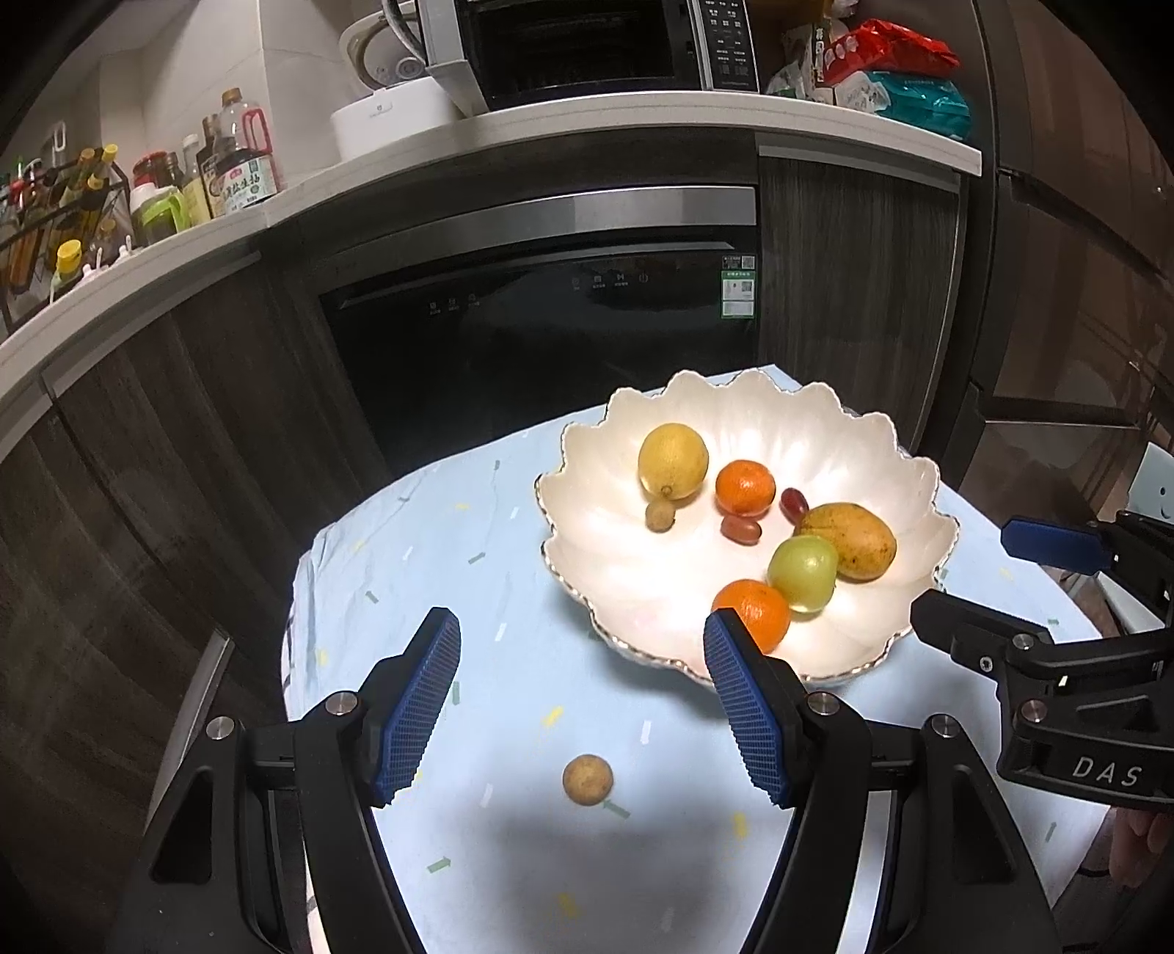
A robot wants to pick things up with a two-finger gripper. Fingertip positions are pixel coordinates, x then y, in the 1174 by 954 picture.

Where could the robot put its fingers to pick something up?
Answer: [[546, 797], [632, 765]]

